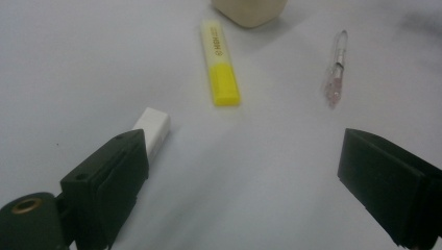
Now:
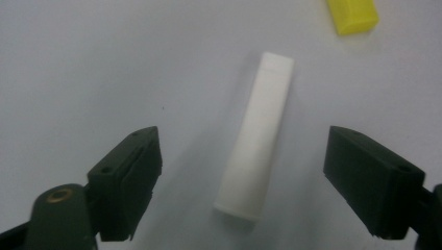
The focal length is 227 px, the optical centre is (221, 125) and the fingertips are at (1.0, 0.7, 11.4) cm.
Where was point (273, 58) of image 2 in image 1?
[152, 112]
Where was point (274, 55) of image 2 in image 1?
[153, 110]
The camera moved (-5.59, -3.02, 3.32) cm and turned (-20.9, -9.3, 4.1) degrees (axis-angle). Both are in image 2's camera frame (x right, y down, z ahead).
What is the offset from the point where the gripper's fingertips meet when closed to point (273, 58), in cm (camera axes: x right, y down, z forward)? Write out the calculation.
Match in image 1: (152, 112)
Lens distortion: small
With the camera's turn undone = (152, 112) rotated by (20.9, 9.3, -4.1) degrees = (183, 29)
Shift in x = 183 - 273 = -90 px
Pixels from centre = 183 - 221 = -38 px
Depth = (focal length × move right - pixels from centre × move ahead) / shift = (227 × (-5.59) - (-38) × 3.32) / (-90) = (-1268.93 - (-126.16)) / (-90) = -1142.77 / (-90) = 12.7 cm
Right of the camera = (x - centre x) × depth / focal length = (273 - 221) × 12.7 / 227 = 2.9 cm
Down from the camera = (y - centre y) × depth / focal length = (58 - 125) × 12.7 / 227 = -3.7 cm
From the fingertips = (right, down, depth) - fingertips = (2.9, -3.7, 12.7) - (1.0, 0.7, 11.4) = (1.9, -4.4, 1.3) cm
Between the fingers? no
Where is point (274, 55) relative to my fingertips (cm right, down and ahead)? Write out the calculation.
Match in image 1: (153, 110)
Lens distortion: small
With the camera's turn undone = (153, 110) rotated by (20.9, 9.3, -4.1) degrees = (184, 27)
Shift in x = 184 - 274 = -90 px
Pixels from centre = 184 - 221 = -37 px
Depth = (focal length × move right - pixels from centre × move ahead) / shift = (227 × (-5.59) - (-37) × 3.32) / (-90) = (-1268.93 - (-122.84)) / (-90) = -1146.09 / (-90) = 12.7 cm
Right of the camera = (x - centre x) × depth / focal length = (274 - 221) × 12.7 / 227 = 3.0 cm
Down from the camera = (y - centre y) × depth / focal length = (55 - 125) × 12.7 / 227 = -3.9 cm
From the fingertips = (right, down, depth) - fingertips = (3.0, -3.9, 12.7) - (1.0, 0.7, 11.4) = (2.0, -4.6, 1.3) cm
Between the fingers? no
